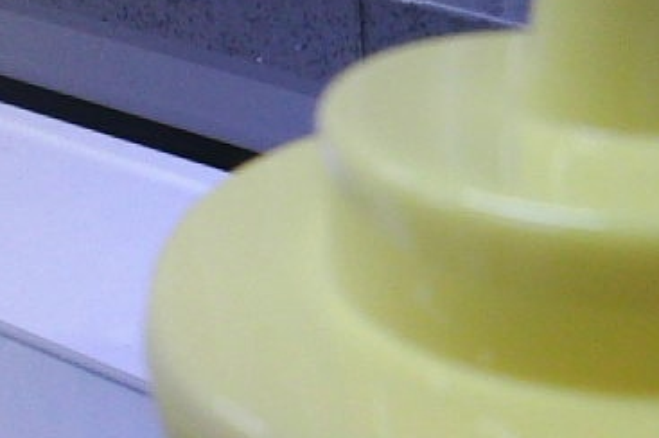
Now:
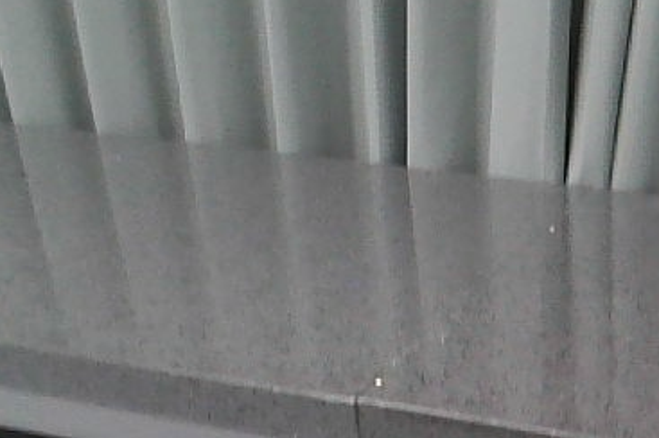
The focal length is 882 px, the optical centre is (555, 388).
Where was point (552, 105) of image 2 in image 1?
out of view
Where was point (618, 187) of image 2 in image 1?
out of view
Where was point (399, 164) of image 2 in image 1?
out of view
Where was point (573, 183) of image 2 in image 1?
out of view
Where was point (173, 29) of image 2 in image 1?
out of view
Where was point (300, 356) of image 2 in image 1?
out of view
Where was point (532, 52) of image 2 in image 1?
out of view
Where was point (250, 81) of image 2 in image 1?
out of view
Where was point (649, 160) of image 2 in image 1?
out of view
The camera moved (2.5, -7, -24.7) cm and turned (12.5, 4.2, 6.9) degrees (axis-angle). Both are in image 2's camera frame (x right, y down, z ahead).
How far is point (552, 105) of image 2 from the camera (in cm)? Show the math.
Match in image 1: out of view, so can't triangulate
Estimated depth ≈ 108.9 cm
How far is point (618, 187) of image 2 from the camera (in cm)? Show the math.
Match in image 1: out of view, so can't triangulate
Estimated depth ≈ 111.0 cm
